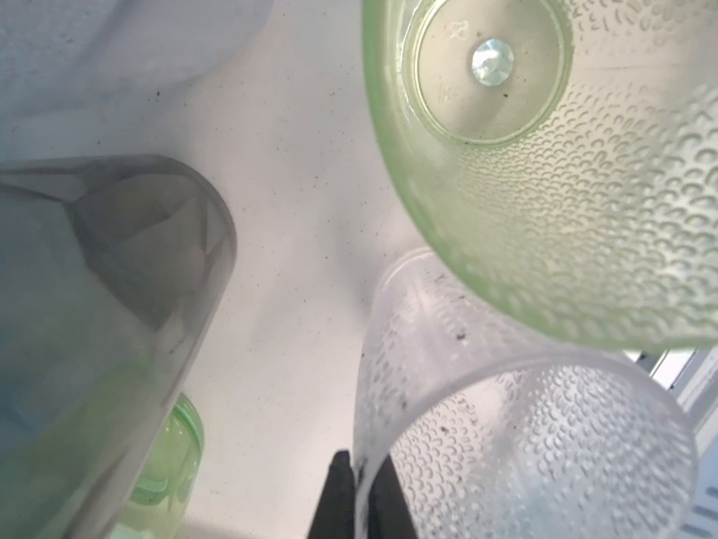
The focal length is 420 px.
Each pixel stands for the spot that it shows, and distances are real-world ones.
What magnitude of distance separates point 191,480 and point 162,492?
14 mm

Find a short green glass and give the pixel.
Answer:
[640,146]

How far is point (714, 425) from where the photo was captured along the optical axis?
183 mm

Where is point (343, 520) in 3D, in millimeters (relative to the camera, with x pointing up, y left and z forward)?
(-40, 3, 75)

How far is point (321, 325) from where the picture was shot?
0.169 metres

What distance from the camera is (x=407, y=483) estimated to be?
0.434 feet

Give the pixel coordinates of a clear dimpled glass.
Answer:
[523,469]

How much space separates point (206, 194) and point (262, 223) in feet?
0.077

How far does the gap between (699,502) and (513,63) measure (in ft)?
0.670

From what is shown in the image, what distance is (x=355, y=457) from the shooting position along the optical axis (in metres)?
0.089

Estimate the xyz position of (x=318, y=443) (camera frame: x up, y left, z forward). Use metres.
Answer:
(-0.070, 0.017, 0.191)

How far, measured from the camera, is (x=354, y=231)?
0.154 meters

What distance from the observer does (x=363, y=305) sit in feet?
0.542

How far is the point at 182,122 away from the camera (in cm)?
14.1

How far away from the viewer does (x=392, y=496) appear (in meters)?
0.081

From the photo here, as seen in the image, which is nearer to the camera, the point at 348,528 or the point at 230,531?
the point at 348,528

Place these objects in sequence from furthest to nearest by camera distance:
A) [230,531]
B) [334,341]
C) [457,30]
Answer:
[230,531] → [334,341] → [457,30]

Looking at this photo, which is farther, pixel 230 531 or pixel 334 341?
pixel 230 531

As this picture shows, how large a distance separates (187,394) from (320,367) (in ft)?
0.194
